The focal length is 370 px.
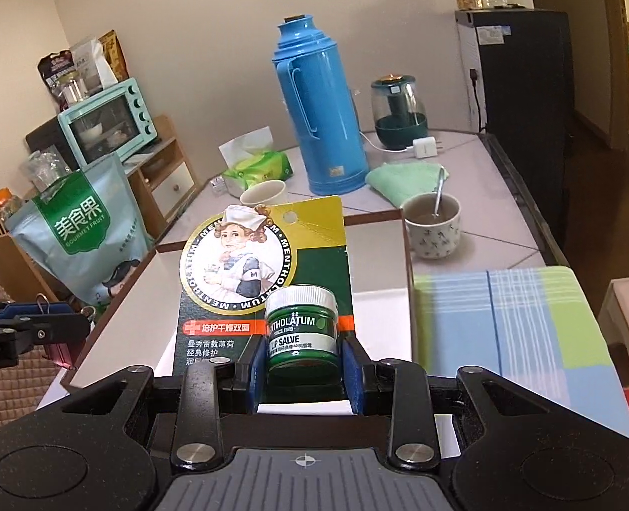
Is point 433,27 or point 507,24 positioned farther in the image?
point 433,27

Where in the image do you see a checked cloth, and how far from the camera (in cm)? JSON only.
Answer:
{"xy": [509, 319], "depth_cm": 38.3}

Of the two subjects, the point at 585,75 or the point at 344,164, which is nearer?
the point at 344,164

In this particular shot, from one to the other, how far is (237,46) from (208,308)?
134.3 centimetres

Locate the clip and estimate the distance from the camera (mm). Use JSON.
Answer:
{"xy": [58, 352], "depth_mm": 197}

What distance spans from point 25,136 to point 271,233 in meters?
1.496

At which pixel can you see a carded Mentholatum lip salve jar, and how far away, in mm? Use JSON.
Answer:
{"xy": [301, 326], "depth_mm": 131}

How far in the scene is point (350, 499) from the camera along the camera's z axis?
0.047 meters

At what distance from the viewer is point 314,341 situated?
127 millimetres

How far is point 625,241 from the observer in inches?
53.44

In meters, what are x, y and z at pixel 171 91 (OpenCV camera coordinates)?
(-0.587, -0.677, 1.353)

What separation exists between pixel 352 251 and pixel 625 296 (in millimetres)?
886

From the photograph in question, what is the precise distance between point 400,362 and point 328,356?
3.5 cm

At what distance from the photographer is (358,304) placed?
464mm

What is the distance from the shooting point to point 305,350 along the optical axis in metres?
0.125

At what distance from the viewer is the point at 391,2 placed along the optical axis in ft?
3.333

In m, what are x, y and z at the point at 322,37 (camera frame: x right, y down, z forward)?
(0.017, -0.393, 0.593)

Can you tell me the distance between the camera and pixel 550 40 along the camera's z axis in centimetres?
72.3

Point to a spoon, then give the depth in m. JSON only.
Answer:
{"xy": [439, 184], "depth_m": 0.514}

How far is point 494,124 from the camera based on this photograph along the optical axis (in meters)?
0.919

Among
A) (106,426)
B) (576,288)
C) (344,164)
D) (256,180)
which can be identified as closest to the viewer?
(106,426)
